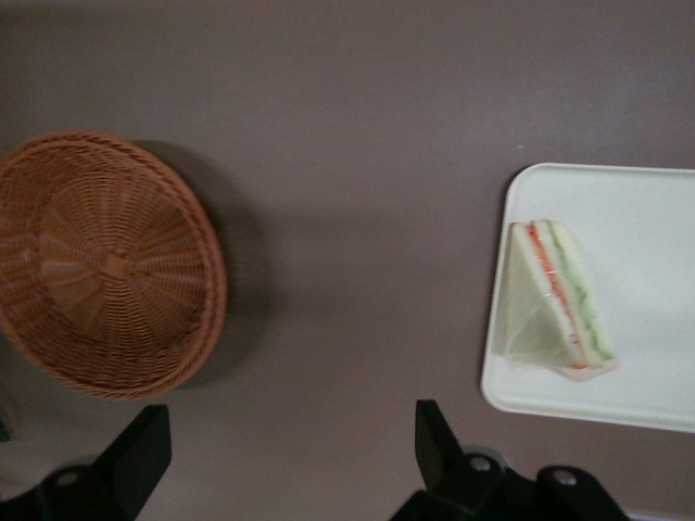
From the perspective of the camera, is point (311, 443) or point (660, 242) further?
point (311, 443)

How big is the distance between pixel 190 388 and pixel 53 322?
0.177 metres

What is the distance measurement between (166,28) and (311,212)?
23.4 cm

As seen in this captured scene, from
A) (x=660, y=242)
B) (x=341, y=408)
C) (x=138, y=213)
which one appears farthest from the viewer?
(x=341, y=408)

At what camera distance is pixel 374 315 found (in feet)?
1.524

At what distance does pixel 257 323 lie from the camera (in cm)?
48.6

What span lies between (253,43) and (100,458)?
409mm

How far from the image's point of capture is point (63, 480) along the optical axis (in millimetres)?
96

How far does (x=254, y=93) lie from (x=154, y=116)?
0.114 m

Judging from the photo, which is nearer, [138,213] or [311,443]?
[138,213]

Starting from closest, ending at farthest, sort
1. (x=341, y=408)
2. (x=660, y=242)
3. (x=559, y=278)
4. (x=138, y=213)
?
(x=559, y=278) → (x=660, y=242) → (x=138, y=213) → (x=341, y=408)

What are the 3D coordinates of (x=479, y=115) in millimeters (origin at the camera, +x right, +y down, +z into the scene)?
(123, -144, 401)

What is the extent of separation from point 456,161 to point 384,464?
1.186 feet

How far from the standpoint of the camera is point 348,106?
41.6 cm

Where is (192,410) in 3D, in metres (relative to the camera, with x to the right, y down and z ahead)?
(-0.199, 0.183, 0.529)

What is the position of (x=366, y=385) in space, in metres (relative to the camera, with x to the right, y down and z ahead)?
(0.018, 0.139, 0.487)

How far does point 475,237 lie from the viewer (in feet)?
1.407

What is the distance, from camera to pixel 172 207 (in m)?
0.449

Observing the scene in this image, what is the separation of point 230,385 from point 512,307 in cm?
33.8

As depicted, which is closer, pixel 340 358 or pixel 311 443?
pixel 340 358

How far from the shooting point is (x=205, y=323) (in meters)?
0.428

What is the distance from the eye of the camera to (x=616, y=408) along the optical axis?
450mm

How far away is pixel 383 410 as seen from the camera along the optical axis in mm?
491
